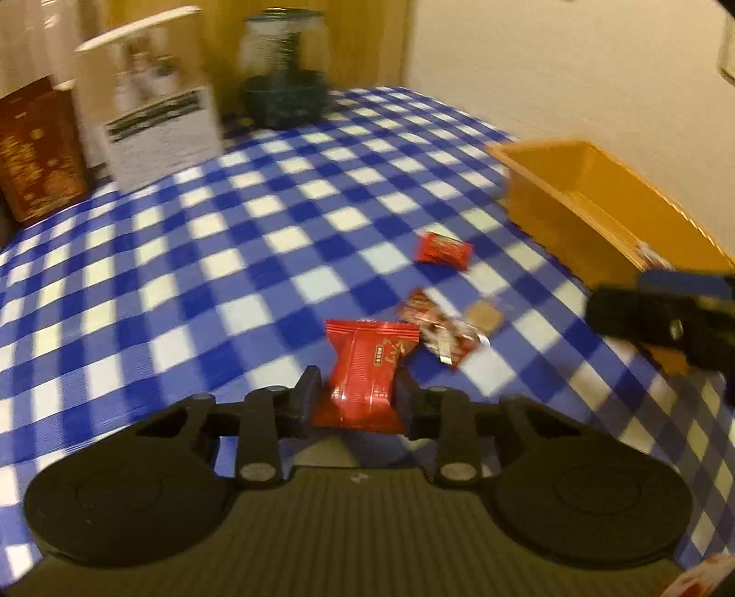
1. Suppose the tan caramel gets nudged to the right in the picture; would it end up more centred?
no
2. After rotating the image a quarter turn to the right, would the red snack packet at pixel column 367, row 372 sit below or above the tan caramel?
above
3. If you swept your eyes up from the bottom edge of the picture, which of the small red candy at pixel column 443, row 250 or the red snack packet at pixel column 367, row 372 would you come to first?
the red snack packet
